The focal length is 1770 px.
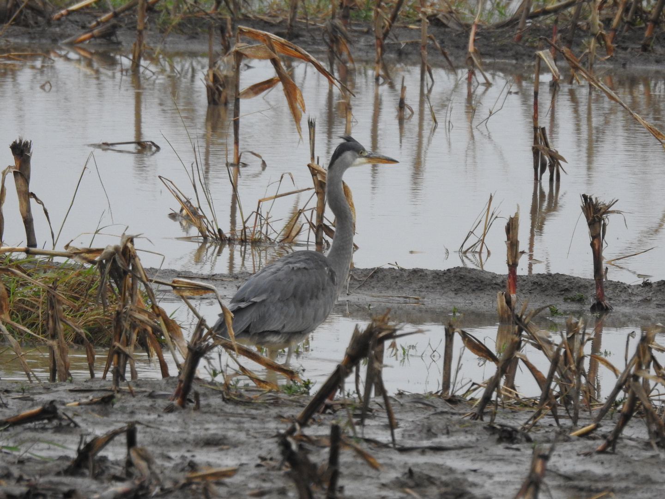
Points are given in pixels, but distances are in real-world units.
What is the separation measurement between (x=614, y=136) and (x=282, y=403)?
695 inches

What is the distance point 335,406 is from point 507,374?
5.64 feet

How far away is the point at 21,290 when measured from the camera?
35.8 feet

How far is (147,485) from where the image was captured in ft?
17.9

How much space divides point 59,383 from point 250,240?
7384 mm

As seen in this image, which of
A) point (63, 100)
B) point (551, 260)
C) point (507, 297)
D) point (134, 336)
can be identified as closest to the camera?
point (134, 336)

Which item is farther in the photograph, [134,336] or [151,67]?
[151,67]

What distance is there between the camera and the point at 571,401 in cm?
848

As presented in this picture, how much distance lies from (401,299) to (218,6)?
2331cm

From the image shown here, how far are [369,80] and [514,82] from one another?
2786mm

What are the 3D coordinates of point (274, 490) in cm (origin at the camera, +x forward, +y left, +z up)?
(568, 19, -78)

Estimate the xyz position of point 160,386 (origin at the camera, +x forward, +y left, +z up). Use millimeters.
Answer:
(8336, 814, -648)

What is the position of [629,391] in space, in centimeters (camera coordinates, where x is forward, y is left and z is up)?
(664, -112, -53)

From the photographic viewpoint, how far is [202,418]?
732cm

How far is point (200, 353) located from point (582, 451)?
1.55 metres

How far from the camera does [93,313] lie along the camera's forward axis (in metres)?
10.9

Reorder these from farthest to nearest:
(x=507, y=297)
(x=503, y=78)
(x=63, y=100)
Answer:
(x=503, y=78) → (x=63, y=100) → (x=507, y=297)

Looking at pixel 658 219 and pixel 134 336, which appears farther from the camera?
pixel 658 219

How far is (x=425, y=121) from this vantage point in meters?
27.0

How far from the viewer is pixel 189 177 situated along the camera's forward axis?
16000 millimetres

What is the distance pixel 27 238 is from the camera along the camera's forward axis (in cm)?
1304

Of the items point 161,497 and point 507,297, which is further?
point 507,297

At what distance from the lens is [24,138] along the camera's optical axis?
21672 millimetres
